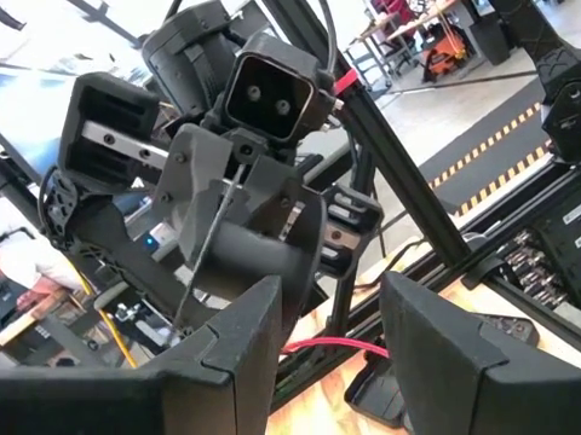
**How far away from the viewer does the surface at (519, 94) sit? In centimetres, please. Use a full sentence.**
The range from the camera to the surface at (519, 94) is 283 cm.

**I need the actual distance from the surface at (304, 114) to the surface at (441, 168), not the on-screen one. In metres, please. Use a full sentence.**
Measured point to point, the surface at (304, 114) and the surface at (441, 168) are 2.68 m apart.

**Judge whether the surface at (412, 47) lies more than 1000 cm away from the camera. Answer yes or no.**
No

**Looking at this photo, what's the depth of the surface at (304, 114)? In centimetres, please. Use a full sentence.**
In camera coordinates, the surface at (304, 114) has a depth of 22 cm.

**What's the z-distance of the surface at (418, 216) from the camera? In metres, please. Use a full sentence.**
The estimated depth of the surface at (418, 216) from the camera is 0.53 m.

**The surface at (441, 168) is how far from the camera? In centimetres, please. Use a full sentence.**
The distance between the lens and the surface at (441, 168) is 268 cm.

